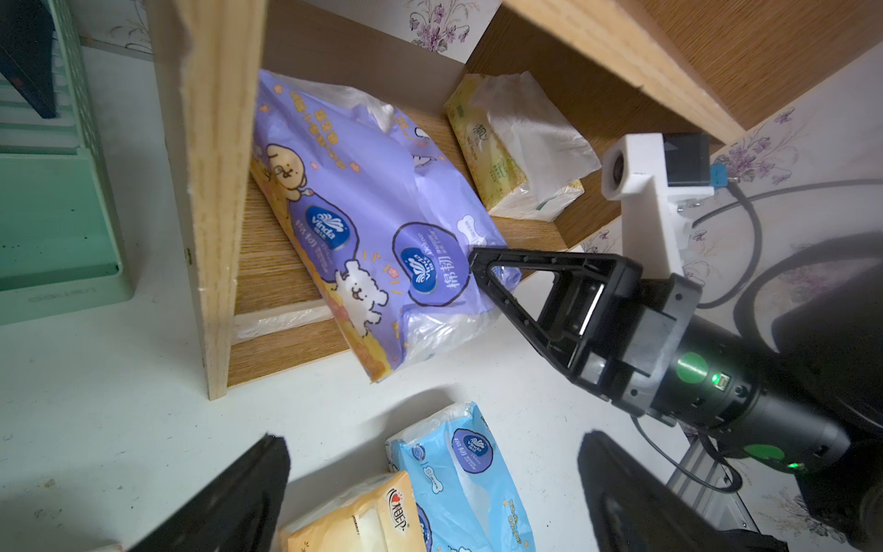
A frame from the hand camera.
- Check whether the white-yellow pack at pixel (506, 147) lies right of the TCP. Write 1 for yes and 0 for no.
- 1
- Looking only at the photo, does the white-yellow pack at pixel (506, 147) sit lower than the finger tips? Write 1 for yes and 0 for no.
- 0.
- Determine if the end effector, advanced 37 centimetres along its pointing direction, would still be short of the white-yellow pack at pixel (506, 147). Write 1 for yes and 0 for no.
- 0
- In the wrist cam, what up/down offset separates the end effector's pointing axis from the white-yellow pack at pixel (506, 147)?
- Target offset 5.9 centimetres up.
